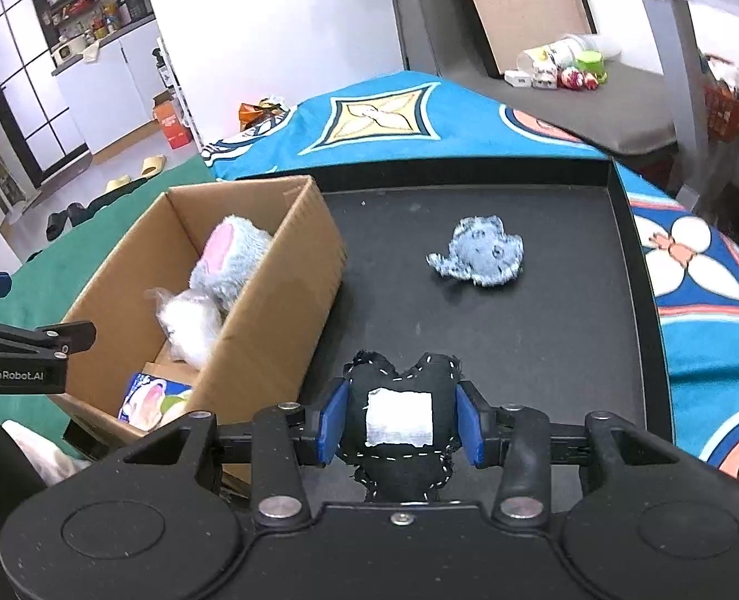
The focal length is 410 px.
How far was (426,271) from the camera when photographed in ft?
1.06

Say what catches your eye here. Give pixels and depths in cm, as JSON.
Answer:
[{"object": "blue patterned blanket", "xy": [380, 124], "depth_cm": 52.8}]

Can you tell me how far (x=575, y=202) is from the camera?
12.99 inches

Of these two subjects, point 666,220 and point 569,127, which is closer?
point 666,220

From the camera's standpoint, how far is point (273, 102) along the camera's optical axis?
131.6 cm

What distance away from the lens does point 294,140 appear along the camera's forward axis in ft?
1.82

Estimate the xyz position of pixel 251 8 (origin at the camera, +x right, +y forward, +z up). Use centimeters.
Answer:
(-45.6, 118.4, 105.6)

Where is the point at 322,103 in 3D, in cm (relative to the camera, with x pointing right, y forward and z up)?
(-8.4, 62.8, 32.6)

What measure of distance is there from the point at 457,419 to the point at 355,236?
10.77 inches

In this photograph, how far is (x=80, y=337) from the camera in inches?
7.78

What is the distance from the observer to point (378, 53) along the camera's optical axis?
149.7cm

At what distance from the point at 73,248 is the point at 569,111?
2.653 ft

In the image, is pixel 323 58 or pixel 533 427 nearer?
pixel 533 427

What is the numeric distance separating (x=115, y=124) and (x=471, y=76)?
8.083 feet

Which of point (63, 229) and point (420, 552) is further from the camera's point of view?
point (63, 229)

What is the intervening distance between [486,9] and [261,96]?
1065 mm

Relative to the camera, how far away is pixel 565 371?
0.784 feet

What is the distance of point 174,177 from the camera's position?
0.59 metres
